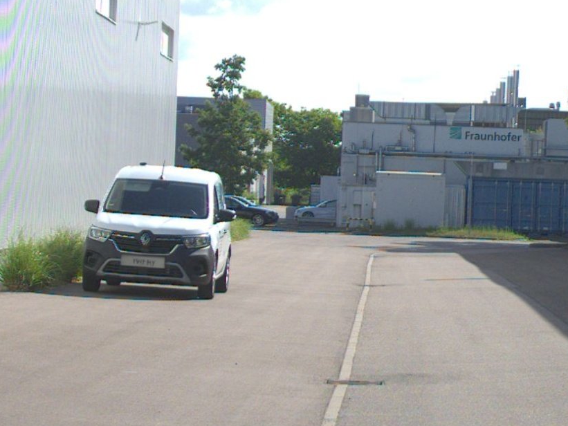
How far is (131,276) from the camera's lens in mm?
32420

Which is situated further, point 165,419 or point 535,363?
point 535,363

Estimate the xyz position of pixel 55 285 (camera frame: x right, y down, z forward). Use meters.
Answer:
(-3.03, 0.97, 31.52)

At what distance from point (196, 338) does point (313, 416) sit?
7819 mm

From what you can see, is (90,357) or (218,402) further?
(90,357)

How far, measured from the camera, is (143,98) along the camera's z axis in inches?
2489

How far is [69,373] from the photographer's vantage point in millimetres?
19213

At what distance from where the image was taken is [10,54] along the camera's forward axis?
4218 cm

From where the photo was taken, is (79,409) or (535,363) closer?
(79,409)

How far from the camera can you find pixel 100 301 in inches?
1175

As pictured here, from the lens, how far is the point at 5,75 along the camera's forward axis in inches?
1644

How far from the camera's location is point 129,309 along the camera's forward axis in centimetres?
2894

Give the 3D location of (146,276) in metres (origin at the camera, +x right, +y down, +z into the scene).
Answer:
(-1.85, 0.85, 31.99)

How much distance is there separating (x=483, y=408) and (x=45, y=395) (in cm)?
321

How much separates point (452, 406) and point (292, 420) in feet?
6.08

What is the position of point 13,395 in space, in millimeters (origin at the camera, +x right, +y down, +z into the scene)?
(-1915, 1287, 16837)

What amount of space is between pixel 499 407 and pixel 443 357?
214 inches

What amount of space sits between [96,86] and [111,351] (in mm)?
32304

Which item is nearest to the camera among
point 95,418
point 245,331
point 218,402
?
point 95,418

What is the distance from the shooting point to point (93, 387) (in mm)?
17834

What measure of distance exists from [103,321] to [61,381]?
776 cm

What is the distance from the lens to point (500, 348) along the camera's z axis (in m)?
24.6

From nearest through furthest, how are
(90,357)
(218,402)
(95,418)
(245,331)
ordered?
(95,418) < (218,402) < (90,357) < (245,331)
